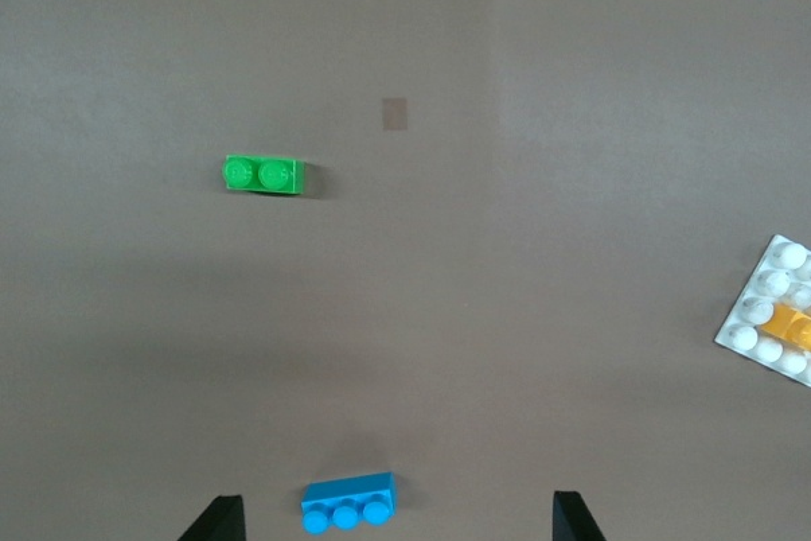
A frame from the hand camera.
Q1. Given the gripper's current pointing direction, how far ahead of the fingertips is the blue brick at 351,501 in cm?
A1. 36.6

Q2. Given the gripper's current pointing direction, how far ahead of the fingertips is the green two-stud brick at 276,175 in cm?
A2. 31.8

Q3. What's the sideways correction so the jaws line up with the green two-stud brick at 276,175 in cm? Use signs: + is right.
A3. -13.3

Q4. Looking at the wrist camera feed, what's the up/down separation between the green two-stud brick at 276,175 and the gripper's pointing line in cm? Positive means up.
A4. +15.2

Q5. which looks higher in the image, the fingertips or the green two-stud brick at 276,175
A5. the green two-stud brick at 276,175

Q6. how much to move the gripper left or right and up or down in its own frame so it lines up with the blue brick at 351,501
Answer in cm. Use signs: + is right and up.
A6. [-7.7, -17.5]

